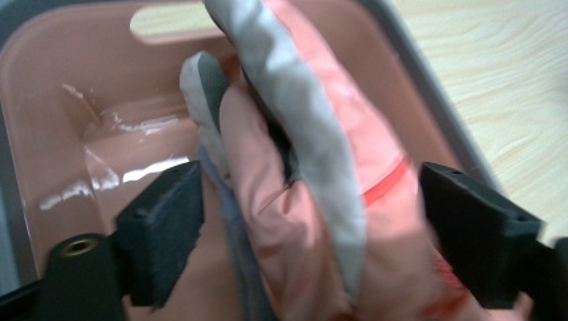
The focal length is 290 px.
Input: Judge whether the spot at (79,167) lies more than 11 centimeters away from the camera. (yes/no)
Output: Yes.
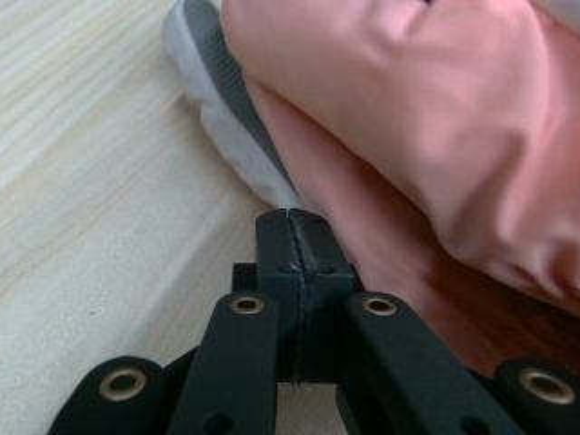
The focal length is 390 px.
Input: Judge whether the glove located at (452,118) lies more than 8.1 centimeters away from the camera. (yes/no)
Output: Yes.
